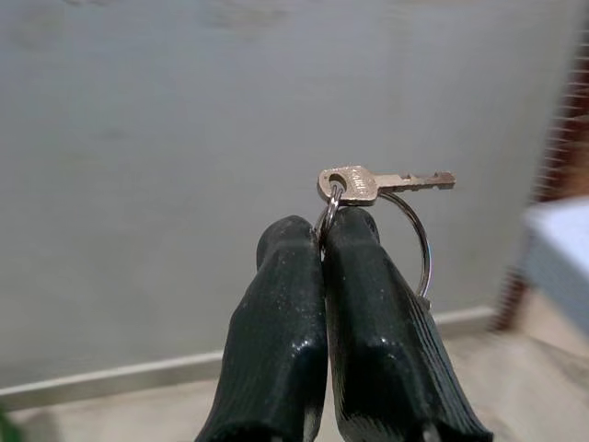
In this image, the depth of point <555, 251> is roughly twenty-two centimetres.
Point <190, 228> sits seventy-four centimetres from the camera.
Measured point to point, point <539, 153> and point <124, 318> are ninety-seven centimetres apart.
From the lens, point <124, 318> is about eighty-three centimetres away.
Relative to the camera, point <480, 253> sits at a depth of eighty-two centimetres.
